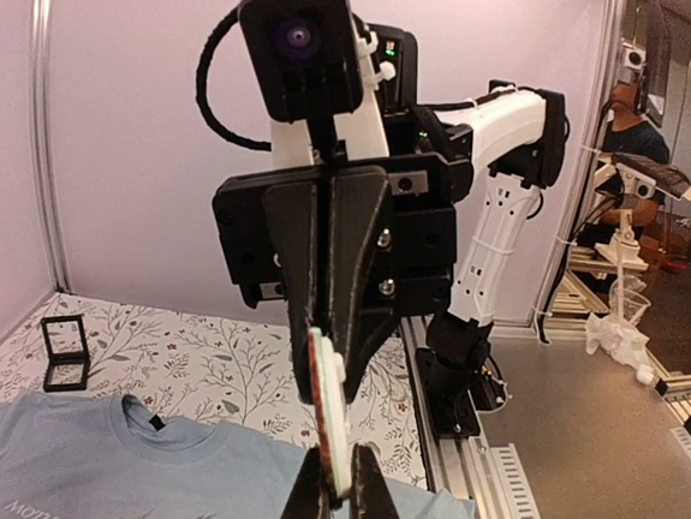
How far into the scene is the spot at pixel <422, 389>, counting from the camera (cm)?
Approximately 60.0 cm
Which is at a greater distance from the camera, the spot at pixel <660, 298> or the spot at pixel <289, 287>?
The spot at pixel <660, 298>
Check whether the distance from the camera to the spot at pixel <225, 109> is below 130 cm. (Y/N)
Y
